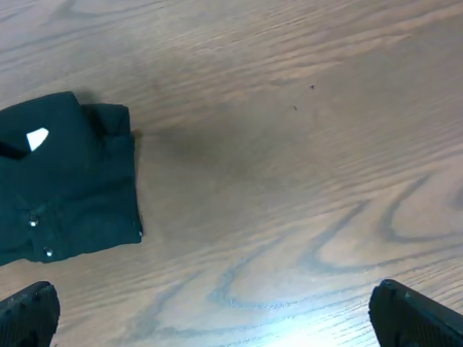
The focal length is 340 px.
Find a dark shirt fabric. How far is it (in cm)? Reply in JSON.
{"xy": [40, 204], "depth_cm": 36.6}
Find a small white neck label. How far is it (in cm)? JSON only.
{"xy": [38, 135], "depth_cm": 41.7}
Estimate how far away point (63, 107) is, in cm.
37.0
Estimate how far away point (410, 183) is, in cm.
40.0
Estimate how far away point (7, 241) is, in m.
0.370
